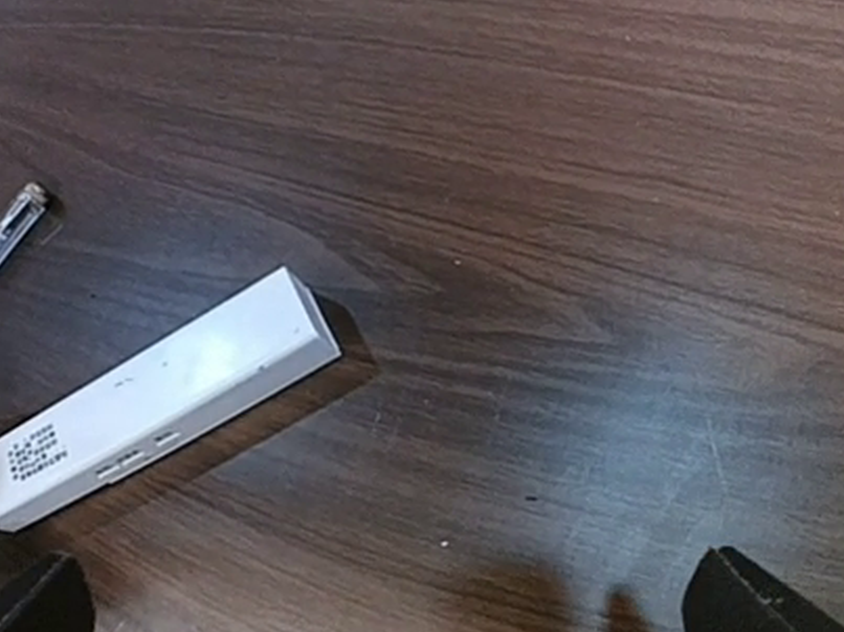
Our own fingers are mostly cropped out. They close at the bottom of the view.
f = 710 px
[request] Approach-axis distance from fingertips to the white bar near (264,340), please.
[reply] Still 0.125 meters.
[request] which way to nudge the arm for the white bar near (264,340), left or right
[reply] Pretty sure it's left.
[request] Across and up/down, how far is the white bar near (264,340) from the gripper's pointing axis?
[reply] It's 0.038 meters left and 0.035 meters down.
